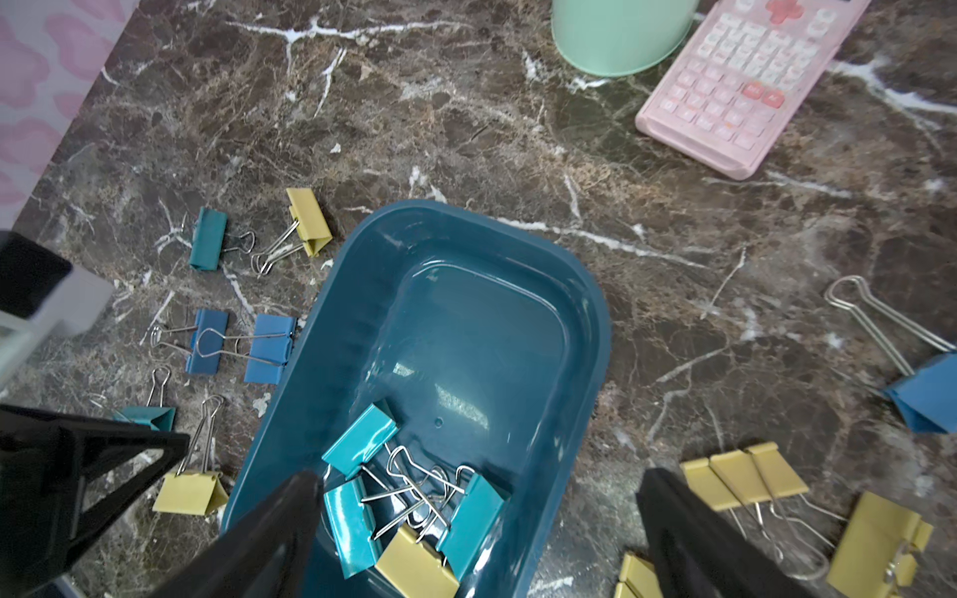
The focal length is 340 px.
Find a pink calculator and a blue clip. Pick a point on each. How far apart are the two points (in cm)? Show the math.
Pink calculator: at (752, 61), depth: about 22.0 cm
Blue clip: at (374, 428), depth: about 23.0 cm
Gap in the image plane: about 34.0 cm
Depth gap = 23.0 - 22.0 = 1.0 cm
Total distance = sqrt(gap in the image plane^2 + depth gap^2) = sqrt(34.0^2 + 1.0^2) = 34.0 cm
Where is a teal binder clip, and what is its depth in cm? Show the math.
Location: (480, 507)
Opposite edges: (452, 518), (486, 536)
Apparent span = sqrt((486 - 452)^2 + (536 - 518)^2) = 38 px
True span: about 2.2 cm
Depth = focal length * true span / apparent span = 340 * 2.2 / 38 = 19.7 cm
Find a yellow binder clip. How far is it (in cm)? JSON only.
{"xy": [191, 493], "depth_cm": 25.5}
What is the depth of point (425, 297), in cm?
25.5
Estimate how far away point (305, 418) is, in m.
0.217
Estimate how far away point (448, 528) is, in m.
0.210
